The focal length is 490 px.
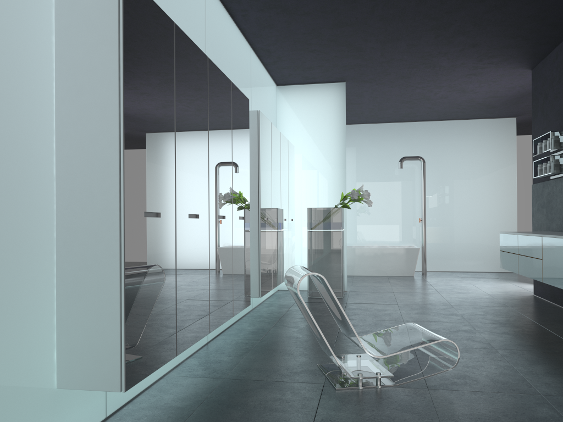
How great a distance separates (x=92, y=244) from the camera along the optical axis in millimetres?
2569

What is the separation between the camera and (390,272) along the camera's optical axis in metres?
11.2

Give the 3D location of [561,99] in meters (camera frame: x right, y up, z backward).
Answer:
(4.00, 1.74, -6.96)

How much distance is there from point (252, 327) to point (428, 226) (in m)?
7.67

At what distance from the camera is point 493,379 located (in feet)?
12.5

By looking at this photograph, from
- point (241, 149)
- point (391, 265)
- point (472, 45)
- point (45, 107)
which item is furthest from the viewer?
point (391, 265)

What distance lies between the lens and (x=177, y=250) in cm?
325

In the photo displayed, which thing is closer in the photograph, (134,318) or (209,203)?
(134,318)

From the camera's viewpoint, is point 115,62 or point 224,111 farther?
point 224,111

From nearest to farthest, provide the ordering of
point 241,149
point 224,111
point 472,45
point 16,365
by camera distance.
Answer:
1. point 16,365
2. point 224,111
3. point 241,149
4. point 472,45

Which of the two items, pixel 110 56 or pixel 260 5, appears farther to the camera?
pixel 260 5

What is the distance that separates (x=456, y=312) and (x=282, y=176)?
3.11m

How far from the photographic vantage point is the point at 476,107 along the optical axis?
35.6 feet

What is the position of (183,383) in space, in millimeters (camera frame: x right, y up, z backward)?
(-758, -1253, -3764)

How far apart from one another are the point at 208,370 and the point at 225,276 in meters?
0.81

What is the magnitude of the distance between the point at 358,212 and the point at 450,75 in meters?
4.75

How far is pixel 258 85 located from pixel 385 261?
554 cm

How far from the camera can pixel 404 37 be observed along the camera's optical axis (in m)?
6.72

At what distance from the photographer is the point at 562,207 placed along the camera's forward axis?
6.92 metres

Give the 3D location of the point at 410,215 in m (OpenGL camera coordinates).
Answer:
(3.25, 0.15, -12.29)

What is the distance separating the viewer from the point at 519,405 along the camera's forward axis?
3.28 m

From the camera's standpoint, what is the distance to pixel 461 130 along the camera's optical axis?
12.1 metres

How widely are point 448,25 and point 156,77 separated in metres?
4.76
